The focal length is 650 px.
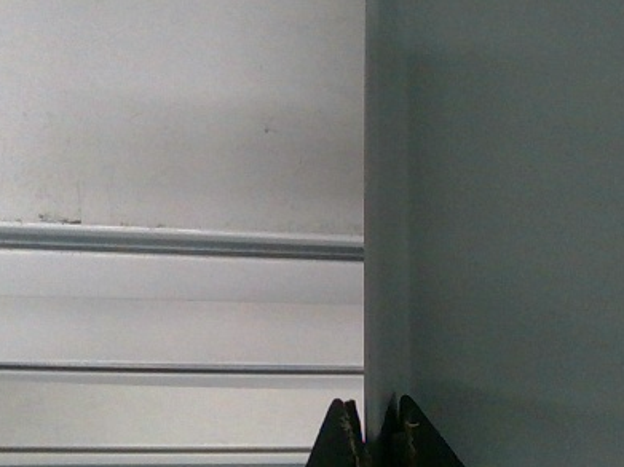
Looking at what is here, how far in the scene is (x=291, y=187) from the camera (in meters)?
0.254

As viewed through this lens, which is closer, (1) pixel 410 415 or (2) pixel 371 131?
(1) pixel 410 415

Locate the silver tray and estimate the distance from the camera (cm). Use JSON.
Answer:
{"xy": [583, 200], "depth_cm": 11.9}

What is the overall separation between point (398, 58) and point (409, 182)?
0.027 m

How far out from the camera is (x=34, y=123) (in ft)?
0.823

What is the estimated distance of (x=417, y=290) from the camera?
0.354 feet

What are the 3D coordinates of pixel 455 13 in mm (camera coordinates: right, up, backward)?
(28, 43, -129)

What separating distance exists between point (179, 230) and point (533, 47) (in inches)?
6.00

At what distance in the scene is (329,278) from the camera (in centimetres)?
25.2

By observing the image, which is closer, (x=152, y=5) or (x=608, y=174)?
(x=608, y=174)

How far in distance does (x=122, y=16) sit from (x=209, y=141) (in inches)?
2.64

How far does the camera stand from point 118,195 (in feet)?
0.802

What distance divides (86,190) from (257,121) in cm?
7.1

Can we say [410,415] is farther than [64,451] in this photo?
No

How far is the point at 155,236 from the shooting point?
9.56 inches

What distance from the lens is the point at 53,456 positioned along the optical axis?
0.684 metres

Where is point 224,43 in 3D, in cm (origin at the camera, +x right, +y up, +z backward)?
(-3.6, 7.8, -27.3)

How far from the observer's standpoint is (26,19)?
266 mm
